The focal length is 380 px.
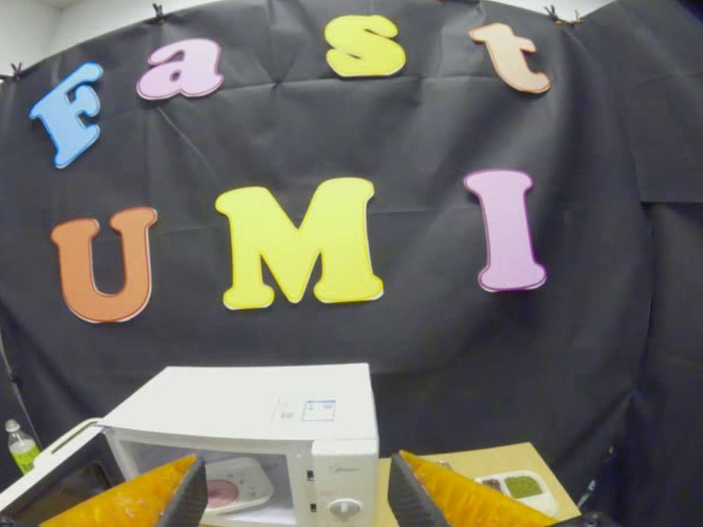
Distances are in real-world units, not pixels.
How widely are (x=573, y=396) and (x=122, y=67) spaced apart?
5.118 feet

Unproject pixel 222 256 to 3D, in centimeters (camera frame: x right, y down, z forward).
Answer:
(-28.9, -2.3, 79.2)

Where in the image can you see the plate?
(232, 491)

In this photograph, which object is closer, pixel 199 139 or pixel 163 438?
pixel 163 438

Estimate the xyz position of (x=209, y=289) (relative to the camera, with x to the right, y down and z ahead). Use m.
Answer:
(-0.319, 0.063, 0.782)

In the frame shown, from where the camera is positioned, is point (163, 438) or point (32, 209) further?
point (32, 209)

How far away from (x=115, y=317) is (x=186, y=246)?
272 mm

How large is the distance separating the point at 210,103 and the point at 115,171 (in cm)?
29.4

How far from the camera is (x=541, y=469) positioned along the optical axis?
1.864ft

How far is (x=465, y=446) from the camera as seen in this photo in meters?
0.799

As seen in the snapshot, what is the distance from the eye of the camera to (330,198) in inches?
31.55

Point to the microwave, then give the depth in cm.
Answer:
(256,407), 50.1 cm

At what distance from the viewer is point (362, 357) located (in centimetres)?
79.6

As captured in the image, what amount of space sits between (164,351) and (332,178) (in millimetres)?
601

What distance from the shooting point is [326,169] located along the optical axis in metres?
0.799

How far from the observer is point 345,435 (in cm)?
41.6

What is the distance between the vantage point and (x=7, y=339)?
27.11 inches

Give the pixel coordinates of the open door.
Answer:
(28, 494)

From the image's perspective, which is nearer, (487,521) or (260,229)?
(487,521)

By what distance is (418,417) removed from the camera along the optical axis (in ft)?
2.608
